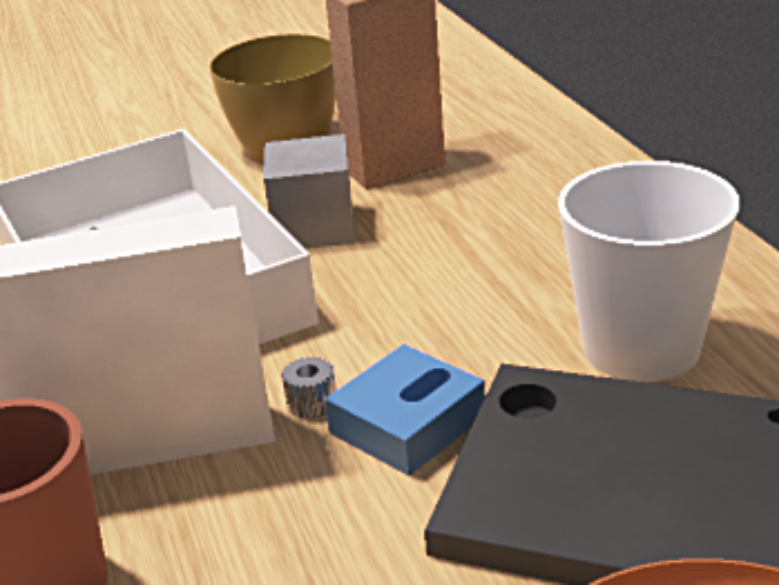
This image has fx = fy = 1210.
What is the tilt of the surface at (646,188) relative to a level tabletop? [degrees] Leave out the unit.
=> 81
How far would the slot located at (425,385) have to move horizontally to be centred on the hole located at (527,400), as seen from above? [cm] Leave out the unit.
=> 5
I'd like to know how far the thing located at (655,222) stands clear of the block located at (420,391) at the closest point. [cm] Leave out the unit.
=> 7
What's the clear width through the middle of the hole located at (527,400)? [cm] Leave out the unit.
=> 3
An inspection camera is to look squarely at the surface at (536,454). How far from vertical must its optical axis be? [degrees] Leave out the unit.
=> 0
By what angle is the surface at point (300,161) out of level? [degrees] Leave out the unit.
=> 0
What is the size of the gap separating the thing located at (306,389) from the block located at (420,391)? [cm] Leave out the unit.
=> 1
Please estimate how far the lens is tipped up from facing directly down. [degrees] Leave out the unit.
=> 58
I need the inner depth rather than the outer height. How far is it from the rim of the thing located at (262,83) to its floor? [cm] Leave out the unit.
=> 7
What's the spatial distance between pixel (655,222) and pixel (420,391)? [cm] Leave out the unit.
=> 16
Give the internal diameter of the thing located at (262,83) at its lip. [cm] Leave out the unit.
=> 9
